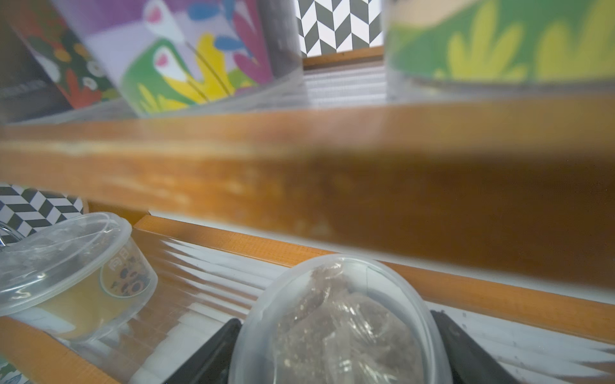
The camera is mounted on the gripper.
Looking at this photo, what's the depth of pixel (x=155, y=371)?
In this image, the depth of pixel (x=155, y=371) is roughly 13.8 cm.

Could you estimate how far pixel (x=117, y=267) is from the camera?
The camera is separated from pixel (x=117, y=267) by 15.8 cm.

How far back from the lens is pixel (x=191, y=261)?
Pixel (x=191, y=261) sits 20.9 cm from the camera.

